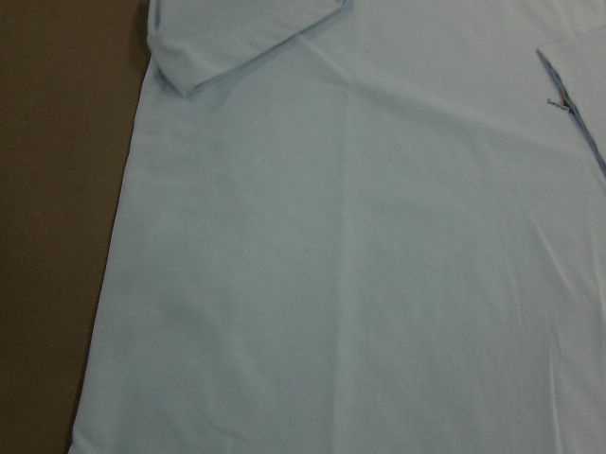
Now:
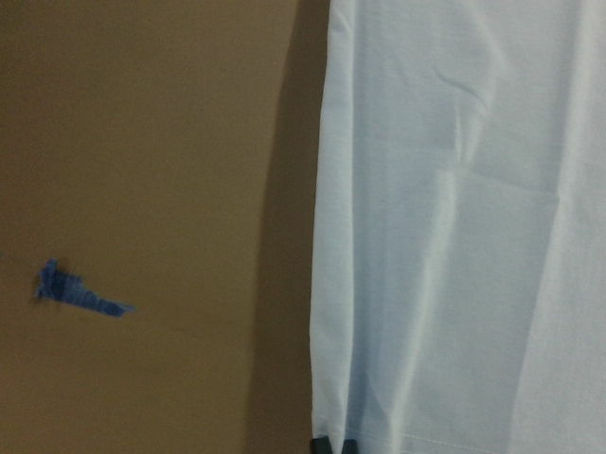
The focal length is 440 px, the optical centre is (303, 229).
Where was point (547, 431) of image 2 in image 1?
out of view
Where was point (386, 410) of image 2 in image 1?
out of view
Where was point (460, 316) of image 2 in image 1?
out of view
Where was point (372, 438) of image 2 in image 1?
out of view
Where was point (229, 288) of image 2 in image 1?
out of view
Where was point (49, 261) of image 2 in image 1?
out of view
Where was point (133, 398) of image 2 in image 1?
out of view
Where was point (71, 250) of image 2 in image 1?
out of view
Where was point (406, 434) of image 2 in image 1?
out of view
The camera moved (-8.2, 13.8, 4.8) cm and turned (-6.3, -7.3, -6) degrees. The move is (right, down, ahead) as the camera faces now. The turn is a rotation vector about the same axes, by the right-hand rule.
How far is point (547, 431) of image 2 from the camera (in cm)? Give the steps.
Match in image 1: out of view, so can't triangulate
Depth by eye ≈ 20.0 cm
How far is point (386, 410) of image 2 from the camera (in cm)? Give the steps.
Match in image 1: out of view, so can't triangulate
Depth by eye ≈ 17.9 cm
